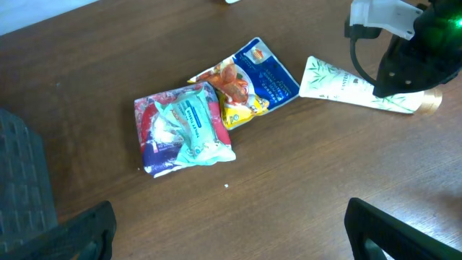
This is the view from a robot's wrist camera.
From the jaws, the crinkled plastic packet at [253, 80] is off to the right as seen in the photo.
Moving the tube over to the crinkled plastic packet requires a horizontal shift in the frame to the left.
